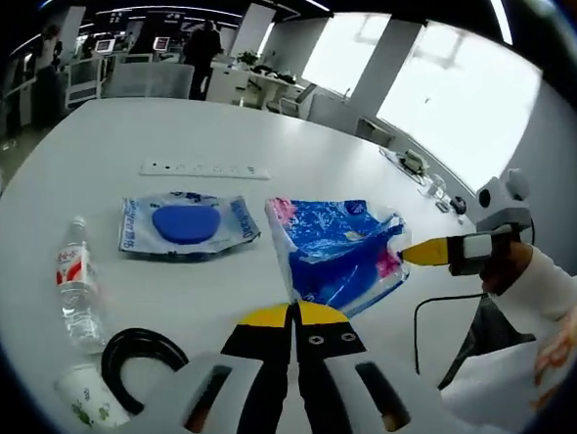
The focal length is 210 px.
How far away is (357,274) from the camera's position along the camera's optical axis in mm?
150

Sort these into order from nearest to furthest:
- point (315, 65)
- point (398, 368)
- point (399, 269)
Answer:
point (398, 368), point (399, 269), point (315, 65)

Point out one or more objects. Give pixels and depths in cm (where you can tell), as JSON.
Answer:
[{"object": "white table", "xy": [102, 145]}, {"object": "paper cup", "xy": [87, 400]}, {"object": "white power strip", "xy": [204, 169], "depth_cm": 41.1}, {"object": "blue oval lid", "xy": [183, 223], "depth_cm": 28.0}, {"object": "water bottle", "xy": [76, 287]}]

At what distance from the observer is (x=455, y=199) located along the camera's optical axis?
1131 millimetres

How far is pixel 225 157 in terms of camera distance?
479 mm

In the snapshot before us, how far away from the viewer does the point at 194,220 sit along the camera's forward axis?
0.293 m

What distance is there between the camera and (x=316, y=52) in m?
3.248

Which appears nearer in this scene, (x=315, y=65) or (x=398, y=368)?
(x=398, y=368)

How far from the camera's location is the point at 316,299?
0.132 meters

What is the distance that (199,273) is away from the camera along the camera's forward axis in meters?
0.249

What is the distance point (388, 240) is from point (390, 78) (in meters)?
2.947

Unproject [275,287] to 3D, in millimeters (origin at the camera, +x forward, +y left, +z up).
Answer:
(278, 19, -99)

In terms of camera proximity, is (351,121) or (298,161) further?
(351,121)

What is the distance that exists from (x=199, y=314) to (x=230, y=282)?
6.4 cm

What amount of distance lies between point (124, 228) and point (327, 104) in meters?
1.458

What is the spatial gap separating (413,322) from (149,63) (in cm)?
131.2

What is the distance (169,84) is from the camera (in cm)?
71.5

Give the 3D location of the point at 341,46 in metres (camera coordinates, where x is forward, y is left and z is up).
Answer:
(2.719, -0.950, 3.084)
